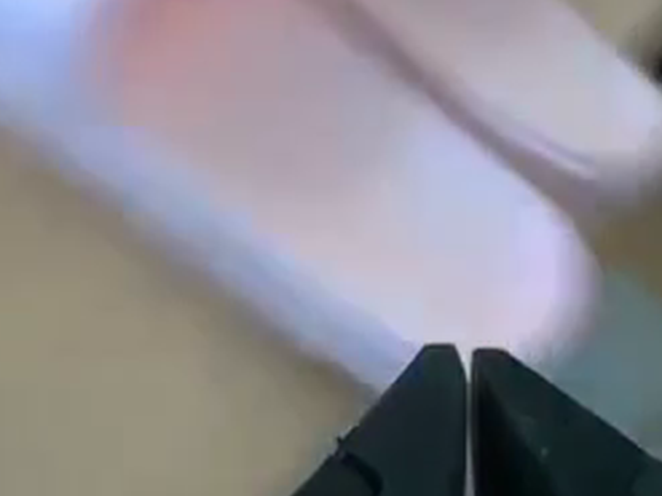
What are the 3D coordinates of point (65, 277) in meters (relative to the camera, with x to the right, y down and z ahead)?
(-0.114, 0.013, 0.384)

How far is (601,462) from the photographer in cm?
7.2

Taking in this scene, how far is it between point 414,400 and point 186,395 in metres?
0.299

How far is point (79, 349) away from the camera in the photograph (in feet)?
1.214

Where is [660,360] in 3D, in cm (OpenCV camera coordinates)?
(16.5, 5.6, 42.3)

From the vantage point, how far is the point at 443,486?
6.9cm

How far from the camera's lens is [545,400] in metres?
0.088

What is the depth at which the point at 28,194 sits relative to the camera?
15.66 inches

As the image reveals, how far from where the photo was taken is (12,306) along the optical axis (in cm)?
36.9

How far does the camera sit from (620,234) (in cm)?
54.8

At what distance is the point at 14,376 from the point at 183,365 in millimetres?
68

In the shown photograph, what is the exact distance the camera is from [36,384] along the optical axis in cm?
35.6

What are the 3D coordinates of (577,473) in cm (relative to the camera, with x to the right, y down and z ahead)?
(2.0, 1.8, 7.0)

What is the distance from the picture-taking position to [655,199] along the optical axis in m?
0.582
